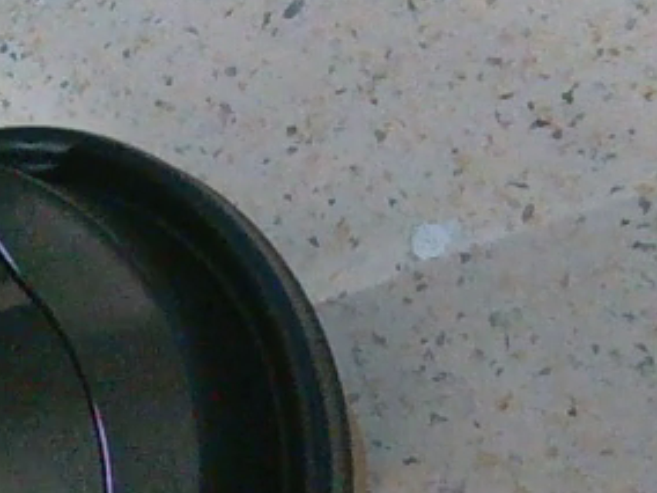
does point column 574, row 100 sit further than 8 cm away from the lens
Yes
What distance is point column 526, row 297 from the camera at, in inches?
About 7.3 in
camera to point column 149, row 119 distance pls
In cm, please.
About 21.4 cm
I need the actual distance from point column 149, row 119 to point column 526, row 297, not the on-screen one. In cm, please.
About 9.5 cm
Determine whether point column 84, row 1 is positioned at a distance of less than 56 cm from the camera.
Yes
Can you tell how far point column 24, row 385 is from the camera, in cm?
About 9.1 cm
